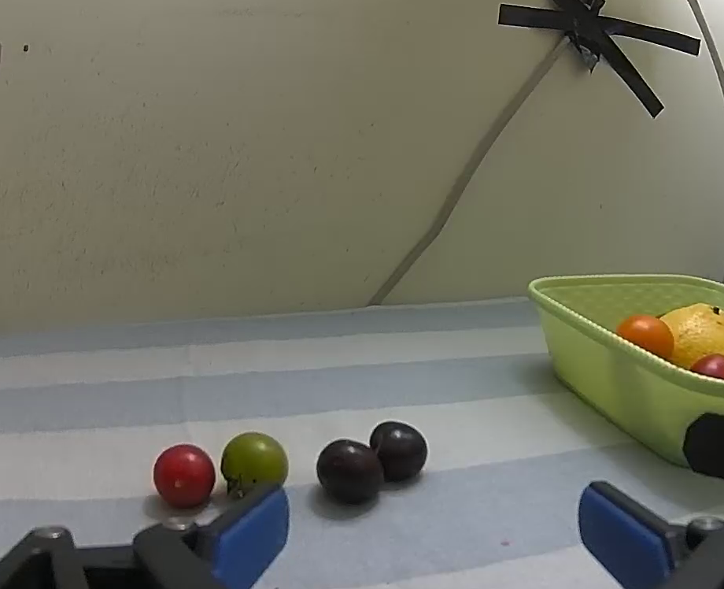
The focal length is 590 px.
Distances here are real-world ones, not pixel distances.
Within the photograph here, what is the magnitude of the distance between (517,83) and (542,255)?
0.16 metres

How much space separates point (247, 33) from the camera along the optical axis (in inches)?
16.16

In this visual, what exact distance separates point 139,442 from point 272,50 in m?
0.30

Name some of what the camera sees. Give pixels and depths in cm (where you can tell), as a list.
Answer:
- green fruit (253, 461): 22.0 cm
- lime basket (617, 383): 27.1 cm
- cable (467, 186)
- red fruit (184, 475): 21.4 cm
- yellow citrus (703, 335): 26.2 cm

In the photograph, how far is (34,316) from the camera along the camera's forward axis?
430 mm

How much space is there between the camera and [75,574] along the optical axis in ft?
0.25

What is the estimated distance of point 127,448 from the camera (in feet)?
0.85

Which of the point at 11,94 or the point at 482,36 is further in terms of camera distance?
the point at 482,36

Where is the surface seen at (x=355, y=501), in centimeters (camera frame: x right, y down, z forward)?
(-0.4, 8.2, 22.3)

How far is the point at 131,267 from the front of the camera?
0.44 meters

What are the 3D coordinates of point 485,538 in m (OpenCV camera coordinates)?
(0.045, 0.092, 0.203)

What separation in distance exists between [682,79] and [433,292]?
1.132 feet

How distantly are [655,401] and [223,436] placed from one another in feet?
0.68

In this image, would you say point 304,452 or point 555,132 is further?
point 555,132

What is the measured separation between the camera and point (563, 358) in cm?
32.5

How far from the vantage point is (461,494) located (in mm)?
231

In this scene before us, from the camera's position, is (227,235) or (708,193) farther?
(708,193)

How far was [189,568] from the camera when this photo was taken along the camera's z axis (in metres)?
0.08
